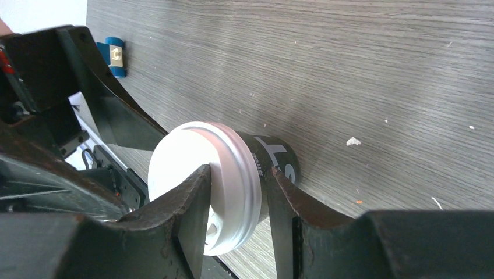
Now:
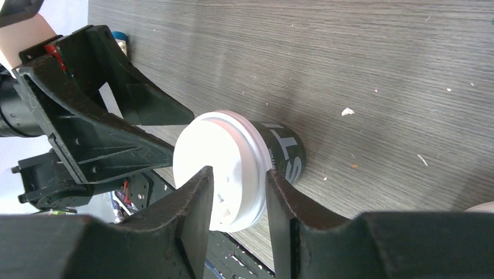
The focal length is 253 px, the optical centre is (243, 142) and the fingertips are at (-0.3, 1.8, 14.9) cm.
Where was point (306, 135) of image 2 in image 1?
[306, 162]
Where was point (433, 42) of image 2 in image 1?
[454, 71]
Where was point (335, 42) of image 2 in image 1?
[342, 63]
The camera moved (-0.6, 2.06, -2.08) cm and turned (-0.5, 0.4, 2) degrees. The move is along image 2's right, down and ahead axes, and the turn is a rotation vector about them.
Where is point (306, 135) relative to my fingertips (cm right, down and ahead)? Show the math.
In image 1: (306, 162)
Lens distortion: small
With the camera's turn undone = (306, 162) rotated by (0.5, -0.4, -2) degrees = (305, 158)
Disparity in y = 158 - 135 = 23 px
Pixels from centre = 158 - 142 = 16 px
Depth = (focal length · move down - pixels from centre · move ahead) / disparity = (253 · 2.06 - 16 · (-2.08)) / 23 = (521.18 - (-33.28)) / 23 = 554.46 / 23 = 24.1 cm
Right of the camera = (x - centre x) · depth / focal length = (306 - 243) · 24.1 / 253 = 6.0 cm
Down from the camera = (y - centre y) · depth / focal length = (135 - 142) · 24.1 / 253 = -0.7 cm
From the fingertips = (right, down, depth) - fingertips = (6.0, -0.7, 24.1) - (-0.3, 1.8, 14.9) = (6.3, -2.5, 9.2) cm
Between the fingers? no
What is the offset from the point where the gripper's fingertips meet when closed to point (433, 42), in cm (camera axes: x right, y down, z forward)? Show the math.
In image 1: (454, 71)
Lens distortion: small
With the camera's turn undone = (454, 71) rotated by (0.5, -0.4, -2) degrees = (449, 62)
Disparity in y = 62 - 42 = 20 px
Pixels from centre = 62 - 142 = -80 px
Depth = (focal length · move down - pixels from centre · move ahead) / disparity = (253 · 2.06 - (-80) · (-2.08)) / 20 = (521.18 - 166.4) / 20 = 354.78 / 20 = 17.7 cm
Right of the camera ≈ 13.4 cm
Down from the camera ≈ -7.2 cm
From the fingertips = (right, down, depth) - fingertips = (13.4, -7.2, 17.7) - (-0.3, 1.8, 14.9) = (13.7, -9.0, 2.8) cm
Between the fingers? no
